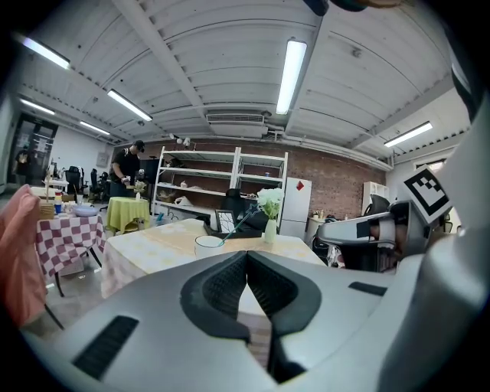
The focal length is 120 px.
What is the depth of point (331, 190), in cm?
262.2
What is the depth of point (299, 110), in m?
1.880
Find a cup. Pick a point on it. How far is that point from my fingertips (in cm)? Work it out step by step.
Where the fingertips would meet: pixel (253, 248), depth ≈ 11.0 cm
Cup: pixel (211, 248), depth ≈ 25.0 cm
Forward = object depth - fingertip depth = 25.0 - 11.0 = 14.0 cm
Right of the fingertips ≈ -8.6 cm
Down from the fingertips ≈ 6.9 cm
Total distance = sqrt(forward^2 + right^2 + down^2) = sqrt(14.0^2 + (-8.6)^2 + 6.9^2) = 17.8 cm
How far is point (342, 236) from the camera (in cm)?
11.4
